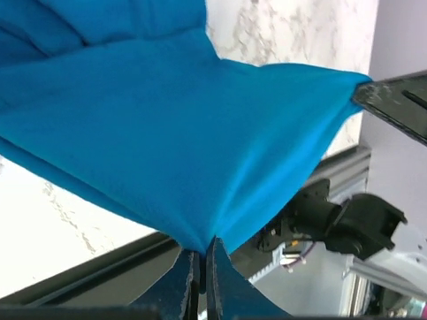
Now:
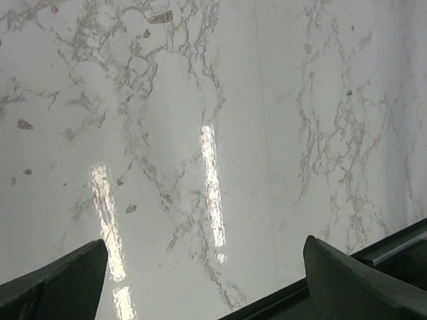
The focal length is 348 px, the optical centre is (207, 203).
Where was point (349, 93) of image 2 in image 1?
out of view
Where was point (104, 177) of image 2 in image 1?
out of view
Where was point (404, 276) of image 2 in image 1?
[300, 215]
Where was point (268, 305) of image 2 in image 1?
[143, 248]
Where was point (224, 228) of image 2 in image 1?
hidden
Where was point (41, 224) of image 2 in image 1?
out of view
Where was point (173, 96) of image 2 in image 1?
out of view
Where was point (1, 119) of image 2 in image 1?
out of view
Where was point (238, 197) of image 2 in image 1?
hidden
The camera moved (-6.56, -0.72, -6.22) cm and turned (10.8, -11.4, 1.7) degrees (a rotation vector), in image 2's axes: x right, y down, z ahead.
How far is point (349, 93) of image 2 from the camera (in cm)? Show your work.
Match in image 1: out of view, so can't triangulate
Depth by eye ≈ 46.2 cm
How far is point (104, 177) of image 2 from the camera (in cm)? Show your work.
Match in image 1: out of view, so can't triangulate
Depth by eye ≈ 28.5 cm
